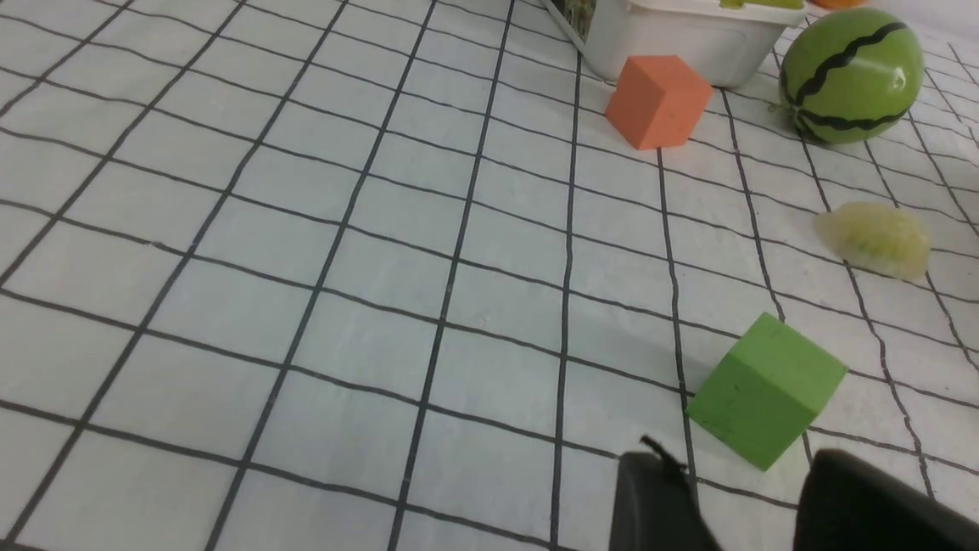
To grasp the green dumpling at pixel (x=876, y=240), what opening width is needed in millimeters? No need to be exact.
around 34 mm
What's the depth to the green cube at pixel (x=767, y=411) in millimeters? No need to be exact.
around 262 mm
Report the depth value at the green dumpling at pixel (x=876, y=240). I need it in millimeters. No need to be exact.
around 382 mm
